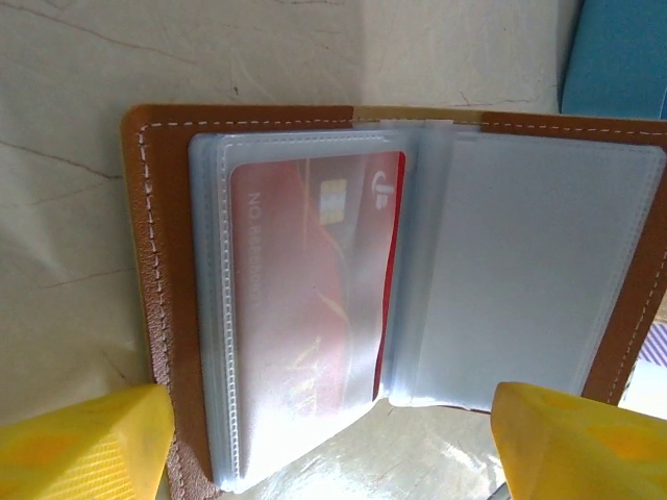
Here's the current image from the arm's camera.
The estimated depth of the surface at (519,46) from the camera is 168 mm.
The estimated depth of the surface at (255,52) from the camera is 92 mm.
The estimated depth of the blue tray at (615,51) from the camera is 180 mm.
